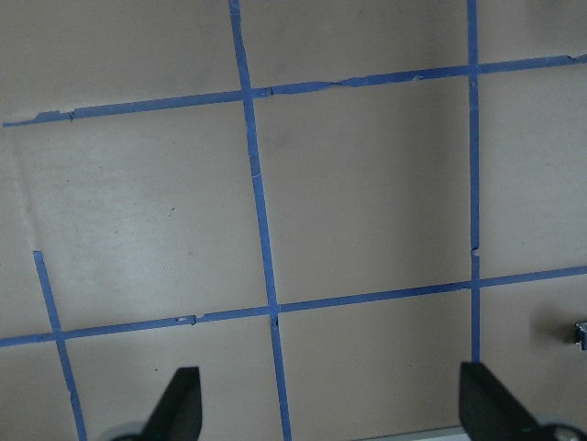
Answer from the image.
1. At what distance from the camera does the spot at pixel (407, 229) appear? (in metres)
0.481 m, roughly.
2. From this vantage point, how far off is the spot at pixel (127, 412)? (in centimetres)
The depth is 51.2 cm.
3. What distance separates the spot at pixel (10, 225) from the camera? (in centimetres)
It's roughly 45.3 cm from the lens.
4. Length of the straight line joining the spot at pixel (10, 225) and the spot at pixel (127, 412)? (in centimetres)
They're about 25.5 cm apart.
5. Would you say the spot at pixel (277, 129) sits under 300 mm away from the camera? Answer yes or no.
No
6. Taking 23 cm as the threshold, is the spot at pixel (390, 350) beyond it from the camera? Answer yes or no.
Yes
